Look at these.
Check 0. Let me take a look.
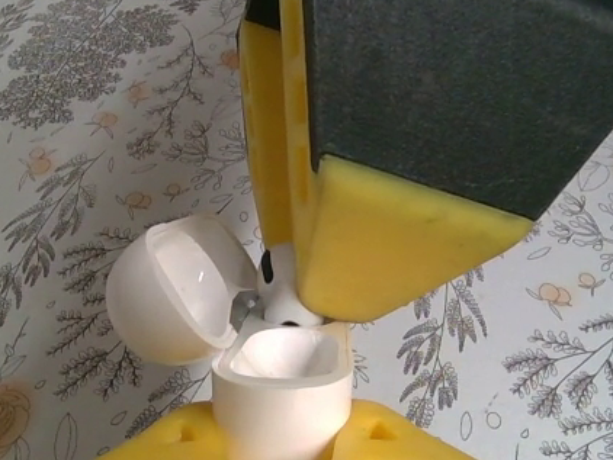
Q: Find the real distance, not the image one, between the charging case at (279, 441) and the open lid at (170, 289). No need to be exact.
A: roughly 25 millimeters
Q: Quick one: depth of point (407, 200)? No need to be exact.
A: roughly 82 millimeters
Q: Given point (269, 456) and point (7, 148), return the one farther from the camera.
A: point (7, 148)
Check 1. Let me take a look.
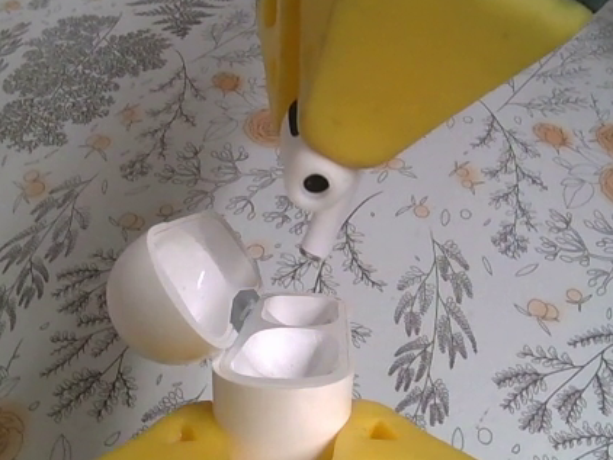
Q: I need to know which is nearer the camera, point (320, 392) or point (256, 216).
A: point (320, 392)
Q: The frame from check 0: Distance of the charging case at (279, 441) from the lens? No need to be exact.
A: roughly 76 millimeters
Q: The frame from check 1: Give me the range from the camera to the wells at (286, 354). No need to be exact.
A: roughly 90 millimeters
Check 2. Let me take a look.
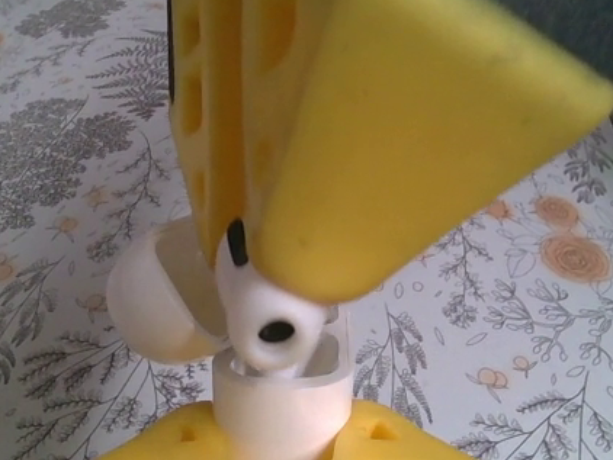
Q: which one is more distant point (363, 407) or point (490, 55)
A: point (363, 407)
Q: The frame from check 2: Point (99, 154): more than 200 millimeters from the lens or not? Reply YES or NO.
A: YES
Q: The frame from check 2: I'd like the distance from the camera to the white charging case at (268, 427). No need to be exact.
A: roughly 76 millimeters
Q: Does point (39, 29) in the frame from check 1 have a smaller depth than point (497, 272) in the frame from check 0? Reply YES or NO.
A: NO
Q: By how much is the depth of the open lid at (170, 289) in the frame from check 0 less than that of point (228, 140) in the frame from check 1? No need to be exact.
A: 256 millimeters
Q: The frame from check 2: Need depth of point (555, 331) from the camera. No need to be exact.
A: roughly 298 millimeters
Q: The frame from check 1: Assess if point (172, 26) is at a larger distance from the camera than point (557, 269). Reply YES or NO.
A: YES
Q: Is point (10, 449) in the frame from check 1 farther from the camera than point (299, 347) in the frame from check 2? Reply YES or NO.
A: YES
